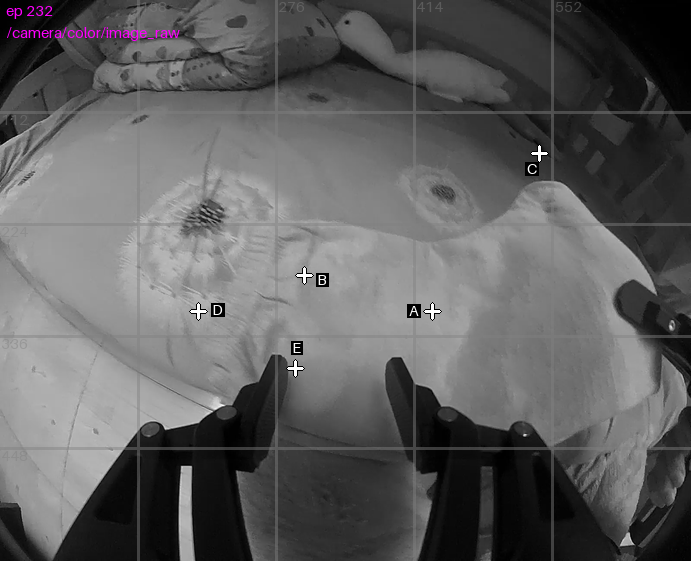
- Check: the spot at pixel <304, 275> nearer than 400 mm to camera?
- Yes.
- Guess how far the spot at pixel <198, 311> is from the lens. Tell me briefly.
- Roughly 177 mm from the viewpoint.
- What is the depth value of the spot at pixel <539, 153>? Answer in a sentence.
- That's 639 mm.
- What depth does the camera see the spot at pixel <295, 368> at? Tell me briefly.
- 148 mm, roughly.
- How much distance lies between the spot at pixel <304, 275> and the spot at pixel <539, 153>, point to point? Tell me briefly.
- Roughly 1008 mm.
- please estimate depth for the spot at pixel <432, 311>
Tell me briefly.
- Somewhere near 183 mm.
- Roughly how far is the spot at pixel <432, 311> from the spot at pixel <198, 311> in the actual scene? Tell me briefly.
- Roughly 171 mm in a straight line.
